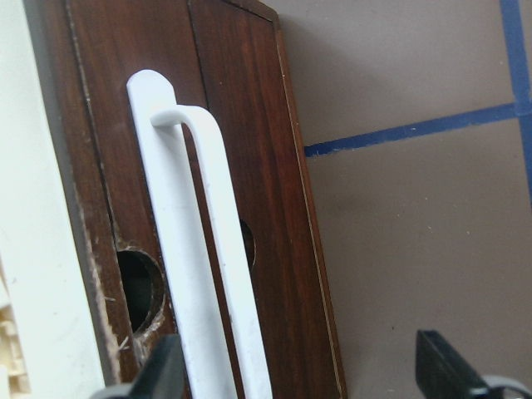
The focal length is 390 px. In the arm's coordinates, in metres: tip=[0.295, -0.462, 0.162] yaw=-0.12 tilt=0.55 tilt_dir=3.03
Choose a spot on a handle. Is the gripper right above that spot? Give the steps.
Handle: at (163, 150)
Spot straight below the gripper: (395, 252)
Offset right in the image ≈ -0.071 m
Offset up in the image ≈ 0.081 m
Image right, in the arm's axes = (cos(yaw), sin(yaw)) = (cos(-0.12), sin(-0.12)) = (0.993, -0.120)
Image up, in the arm's axes = (-sin(yaw), cos(yaw)) = (0.120, 0.993)
Move = offset right · image right + offset up · image up = -0.071 · (0.993, -0.120) + 0.081 · (0.120, 0.993) = (-0.061, 0.089) m
New position = tip + move = (0.295, -0.462) + (-0.061, 0.089) = (0.234, -0.373) m
Distance to move = √((-0.061)² + 0.089²) = 0.108 m
Lined up (within 0.02 m)? 0.108 ≥ 0.02, so no
